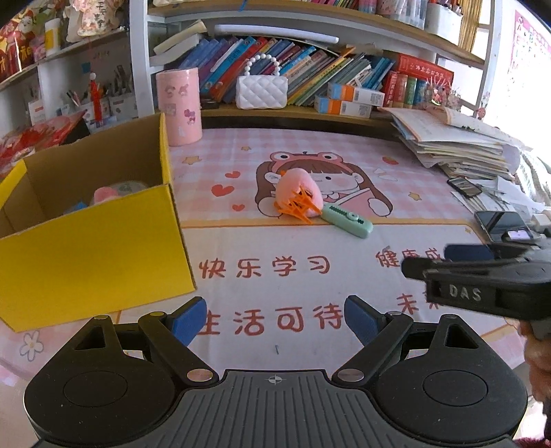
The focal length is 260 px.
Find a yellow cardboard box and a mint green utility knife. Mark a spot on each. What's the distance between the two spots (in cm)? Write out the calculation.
Yellow cardboard box: at (93, 248), depth ≈ 15.3 cm
Mint green utility knife: at (348, 221), depth ≈ 30.5 cm
Gap across the image ≈ 22.3 cm
Depth gap = 30.5 − 15.3 = 15.2 cm
Total distance = √(gap across the image² + depth gap²) = √(22.3² + 15.2²) = 27.0 cm
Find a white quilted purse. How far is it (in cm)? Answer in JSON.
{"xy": [262, 91], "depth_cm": 53.9}
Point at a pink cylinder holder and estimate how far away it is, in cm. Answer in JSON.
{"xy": [179, 105], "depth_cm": 42.8}
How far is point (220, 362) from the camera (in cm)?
18.6
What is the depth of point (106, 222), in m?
0.15
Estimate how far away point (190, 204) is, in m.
0.34
